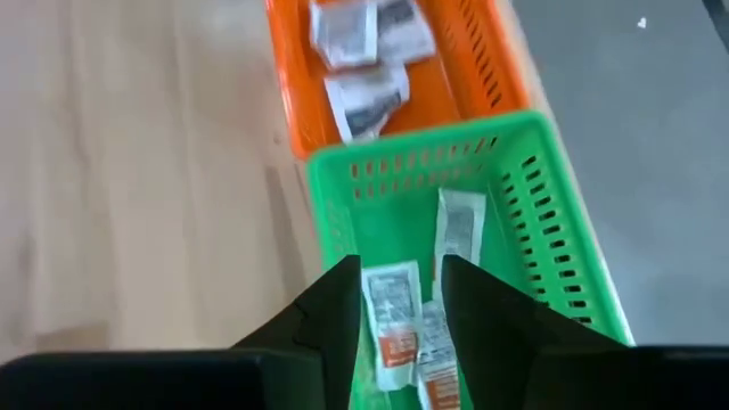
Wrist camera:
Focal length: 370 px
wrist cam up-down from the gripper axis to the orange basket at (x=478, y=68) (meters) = up by 0.055
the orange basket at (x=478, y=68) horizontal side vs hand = right
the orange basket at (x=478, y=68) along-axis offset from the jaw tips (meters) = 0.121
